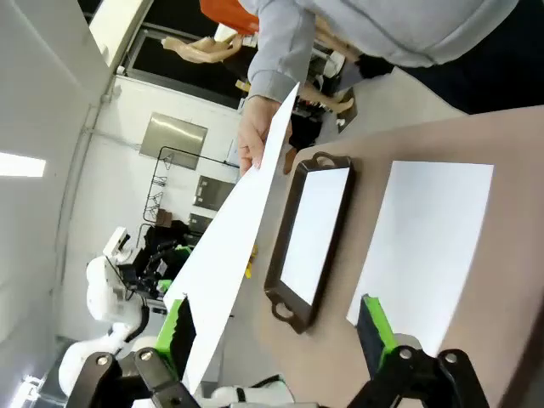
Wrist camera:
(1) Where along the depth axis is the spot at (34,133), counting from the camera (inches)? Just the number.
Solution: 84.0
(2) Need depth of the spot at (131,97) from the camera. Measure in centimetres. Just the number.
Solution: 374.5
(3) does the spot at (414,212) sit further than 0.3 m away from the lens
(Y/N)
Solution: Y
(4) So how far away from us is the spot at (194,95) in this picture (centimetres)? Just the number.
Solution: 399.6
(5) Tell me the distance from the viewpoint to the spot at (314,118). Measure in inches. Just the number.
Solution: 116.4
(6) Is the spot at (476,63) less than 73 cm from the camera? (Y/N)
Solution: Y
